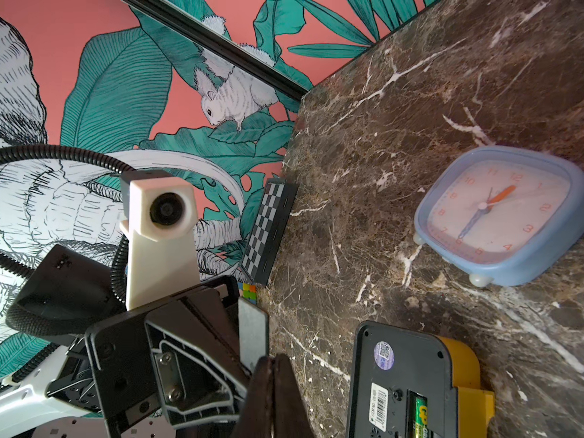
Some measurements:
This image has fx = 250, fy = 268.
the blue clock at x=503, y=216 z distance from camera	19.9cm
the thin grey plate at x=252, y=333 depth value	9.7cm
sensor-to-pixel x=121, y=302 distance	19.0cm
line length the thin grey plate at x=252, y=333 to pixel x=121, y=302	15.8cm
pixel x=231, y=181 z-depth	70.5cm
